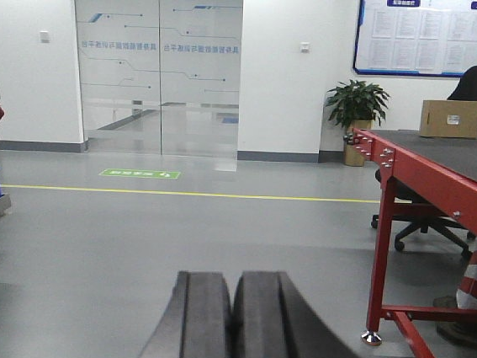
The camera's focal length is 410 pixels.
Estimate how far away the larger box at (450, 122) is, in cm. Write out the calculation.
Real size ≈ 14.7 cm
Edge pixels: (450, 136), (451, 100)
Size in the image = √((451 − 450)² + (136 − 100)²) = 36 px
Depth = focal length × real size / size in the image = 410 × 14.7 / 36 = 167.4 cm
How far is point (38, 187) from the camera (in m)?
3.484
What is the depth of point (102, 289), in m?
1.951
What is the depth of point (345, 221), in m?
2.960
